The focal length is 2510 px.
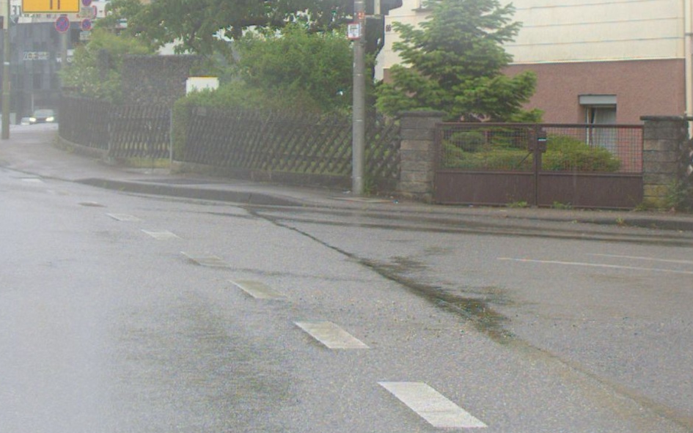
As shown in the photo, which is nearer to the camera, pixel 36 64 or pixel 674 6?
pixel 674 6

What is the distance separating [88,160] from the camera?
3934 cm

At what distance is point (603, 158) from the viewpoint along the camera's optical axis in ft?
105

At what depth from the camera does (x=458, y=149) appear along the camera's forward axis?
31.1m

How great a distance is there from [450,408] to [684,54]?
72.1 feet

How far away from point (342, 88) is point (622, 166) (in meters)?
5.78

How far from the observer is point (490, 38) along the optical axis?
3211cm

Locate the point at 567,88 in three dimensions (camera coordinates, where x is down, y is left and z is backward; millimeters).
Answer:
(-1795, -3095, -35439)

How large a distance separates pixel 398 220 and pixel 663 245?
4.17 metres

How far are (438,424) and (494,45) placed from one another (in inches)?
832

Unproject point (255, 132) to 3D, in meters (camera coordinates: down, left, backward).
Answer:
(-1.16, 1.25, -34.68)

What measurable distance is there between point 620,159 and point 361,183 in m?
3.29

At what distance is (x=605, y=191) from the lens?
29838 mm

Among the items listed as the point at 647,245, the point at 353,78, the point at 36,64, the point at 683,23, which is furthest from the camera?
the point at 36,64

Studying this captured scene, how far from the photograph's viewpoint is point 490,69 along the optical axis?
106ft

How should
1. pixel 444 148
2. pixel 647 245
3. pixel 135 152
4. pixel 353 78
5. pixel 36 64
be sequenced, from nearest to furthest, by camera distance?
1. pixel 647 245
2. pixel 444 148
3. pixel 353 78
4. pixel 135 152
5. pixel 36 64

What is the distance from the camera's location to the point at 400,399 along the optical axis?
12131 mm

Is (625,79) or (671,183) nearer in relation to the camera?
(671,183)

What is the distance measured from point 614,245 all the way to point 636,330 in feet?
27.0

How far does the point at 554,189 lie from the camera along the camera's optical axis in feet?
99.2

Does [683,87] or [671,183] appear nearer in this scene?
[671,183]

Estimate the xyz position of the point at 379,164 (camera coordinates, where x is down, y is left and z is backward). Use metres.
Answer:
(-0.65, -0.42, -31.76)

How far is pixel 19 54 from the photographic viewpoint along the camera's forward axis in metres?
61.9
